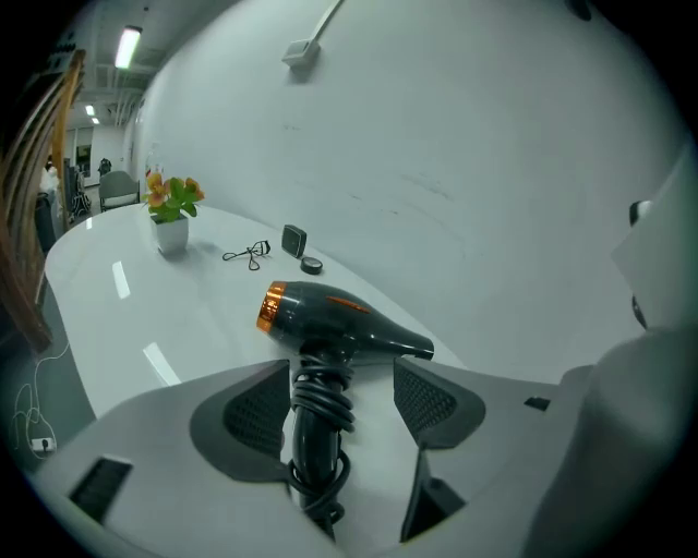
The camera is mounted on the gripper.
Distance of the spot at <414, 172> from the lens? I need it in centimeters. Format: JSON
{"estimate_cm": 31.6}

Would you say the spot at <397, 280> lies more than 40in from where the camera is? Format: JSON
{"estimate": false}

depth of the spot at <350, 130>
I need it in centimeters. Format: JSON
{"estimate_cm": 32.0}

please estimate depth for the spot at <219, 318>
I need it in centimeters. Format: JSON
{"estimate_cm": 18.5}

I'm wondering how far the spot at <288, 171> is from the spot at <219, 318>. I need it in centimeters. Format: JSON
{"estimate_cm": 43.0}

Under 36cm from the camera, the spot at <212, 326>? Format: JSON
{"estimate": true}

